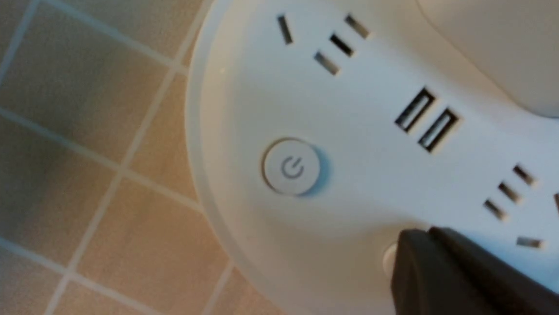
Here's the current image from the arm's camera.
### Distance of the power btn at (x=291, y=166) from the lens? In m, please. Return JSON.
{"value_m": 0.115}

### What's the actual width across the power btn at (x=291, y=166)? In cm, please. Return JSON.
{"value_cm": 1.5}

